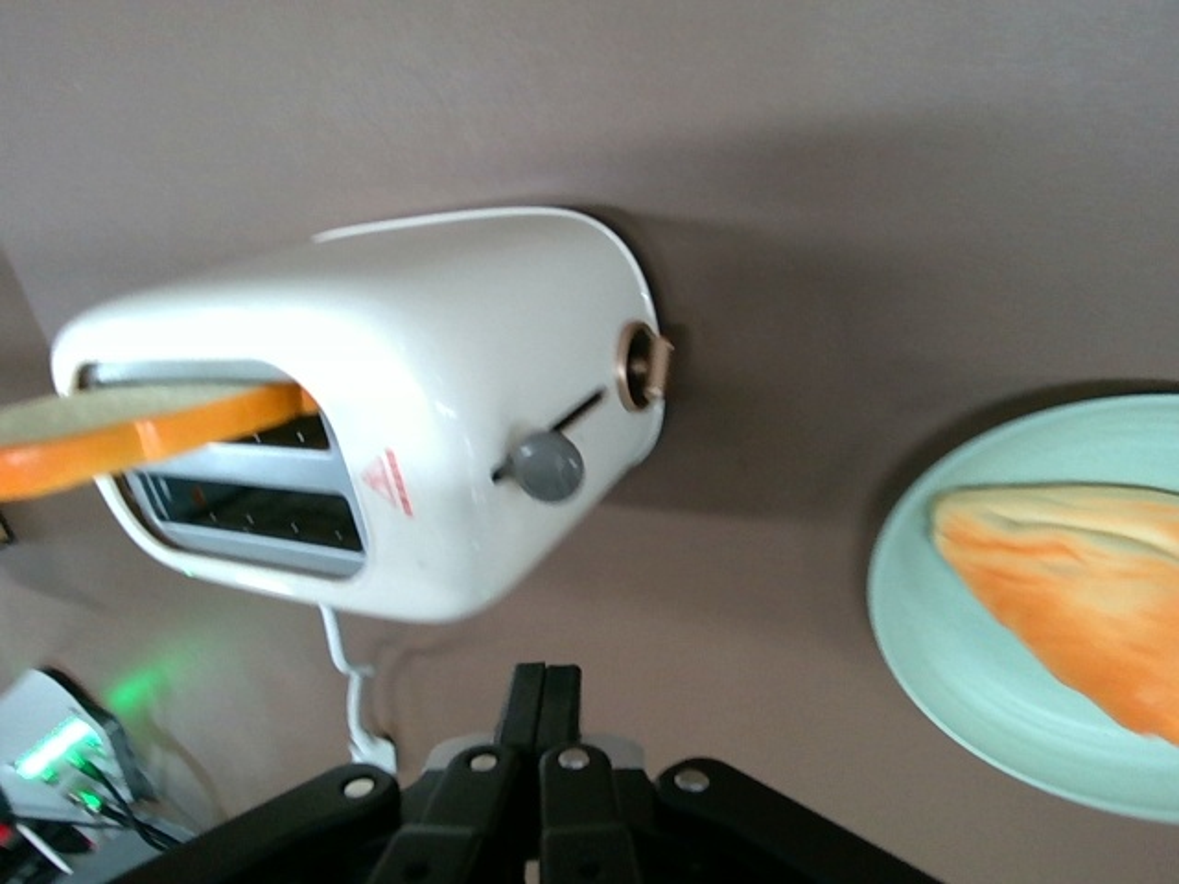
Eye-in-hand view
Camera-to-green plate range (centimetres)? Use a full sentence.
The green plate appears at a camera distance of 33.6 centimeters.

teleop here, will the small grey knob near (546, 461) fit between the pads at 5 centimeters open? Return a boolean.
true

